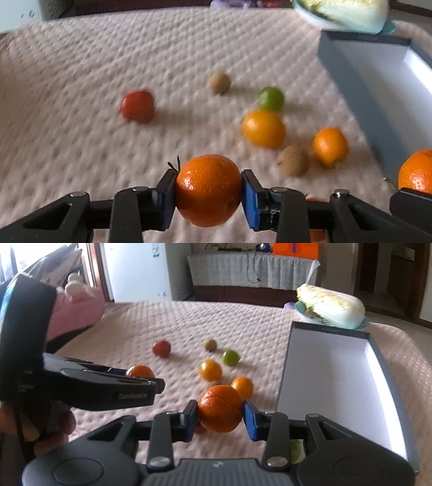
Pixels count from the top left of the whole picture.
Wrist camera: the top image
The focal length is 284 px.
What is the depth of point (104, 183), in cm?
21.5
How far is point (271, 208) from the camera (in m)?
0.106
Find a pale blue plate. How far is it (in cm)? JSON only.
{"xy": [309, 19], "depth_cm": 43.0}
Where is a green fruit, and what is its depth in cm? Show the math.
Location: (270, 98)
Edge pixels: (258, 95), (284, 101)
Apparent span = sqrt((284 - 258)**2 + (101 - 95)**2) = 27 px
Actual span ~ 2.7 cm
Distance = focal length * actual span / apparent span = 284 * 2.7 / 27 = 28.4 cm
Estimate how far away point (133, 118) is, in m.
0.262
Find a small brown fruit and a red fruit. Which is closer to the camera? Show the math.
Small brown fruit: pixel (219, 83), depth ~ 30.1 cm
Red fruit: pixel (137, 106), depth ~ 25.8 cm
Comparison: 25.8 < 30.1
Closer to the camera: red fruit
